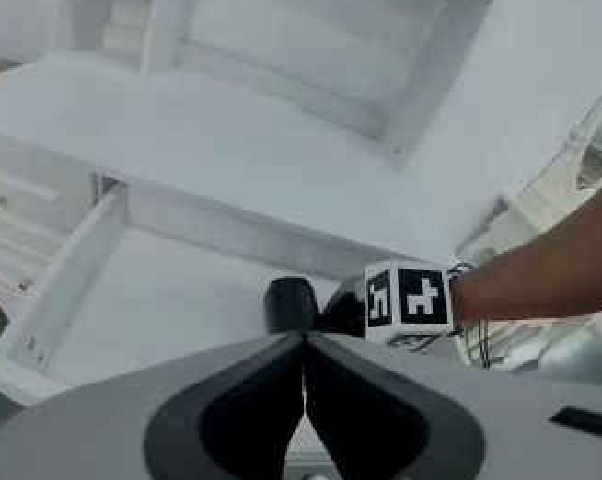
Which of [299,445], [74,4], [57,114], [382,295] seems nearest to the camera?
[382,295]

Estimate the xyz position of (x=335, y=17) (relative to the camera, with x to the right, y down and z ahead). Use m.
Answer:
(0.104, -0.635, 0.641)

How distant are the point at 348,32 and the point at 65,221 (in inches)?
33.08

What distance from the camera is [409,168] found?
0.722 meters

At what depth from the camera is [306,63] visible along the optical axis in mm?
731

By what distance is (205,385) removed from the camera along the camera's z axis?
0.231ft

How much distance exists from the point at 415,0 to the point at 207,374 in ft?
3.182

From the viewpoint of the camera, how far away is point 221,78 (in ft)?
2.425

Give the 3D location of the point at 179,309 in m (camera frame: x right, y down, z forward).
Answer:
(-0.164, 0.098, 0.363)

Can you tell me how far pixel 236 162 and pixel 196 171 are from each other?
0.081 metres

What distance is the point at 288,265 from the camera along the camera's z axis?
496 mm

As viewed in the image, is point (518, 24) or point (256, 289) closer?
point (256, 289)

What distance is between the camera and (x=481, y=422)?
5.0 centimetres

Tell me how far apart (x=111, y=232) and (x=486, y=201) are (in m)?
1.384

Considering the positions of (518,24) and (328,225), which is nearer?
(328,225)

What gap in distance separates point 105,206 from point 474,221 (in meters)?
1.414

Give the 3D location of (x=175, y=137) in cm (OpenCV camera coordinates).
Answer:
(-21.1, -16.8, 42.0)

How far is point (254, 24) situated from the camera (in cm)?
64.8

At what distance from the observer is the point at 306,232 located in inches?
15.50

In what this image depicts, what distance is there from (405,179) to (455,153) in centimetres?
44.4

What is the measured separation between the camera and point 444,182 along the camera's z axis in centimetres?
105.3

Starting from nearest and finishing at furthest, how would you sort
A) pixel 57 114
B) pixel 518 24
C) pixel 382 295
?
pixel 382 295 < pixel 57 114 < pixel 518 24

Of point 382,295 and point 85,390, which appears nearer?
point 85,390
